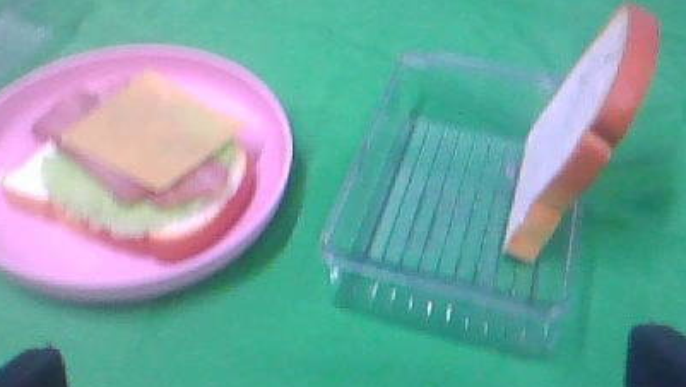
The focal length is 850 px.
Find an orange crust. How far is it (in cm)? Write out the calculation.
Position in the image: (592, 153)
Endpoints: (531, 261), (649, 14)
Span in pixels = √((649 − 531)² + (261 − 14)²) = 274 px
Actual span ≈ 15.3 cm
Depth = focal length × actual span / span in pixels = 850 × 15.3 / 274 = 47.5 cm
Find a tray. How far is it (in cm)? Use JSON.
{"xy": [416, 221], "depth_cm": 53.2}
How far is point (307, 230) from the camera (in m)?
0.526
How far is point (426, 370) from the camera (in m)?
0.453
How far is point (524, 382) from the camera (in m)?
0.449
